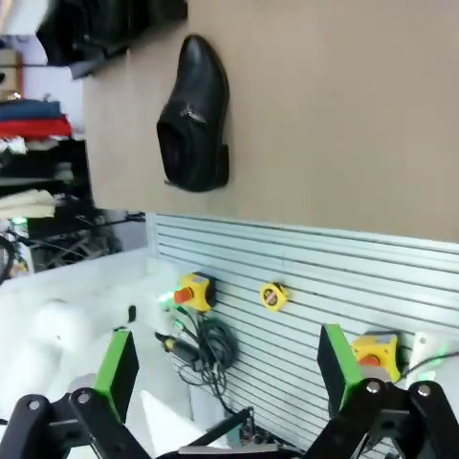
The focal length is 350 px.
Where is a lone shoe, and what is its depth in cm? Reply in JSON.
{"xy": [195, 114], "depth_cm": 51.2}
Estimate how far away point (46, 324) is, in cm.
74.3
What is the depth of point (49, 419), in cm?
8.9
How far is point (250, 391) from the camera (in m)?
0.87
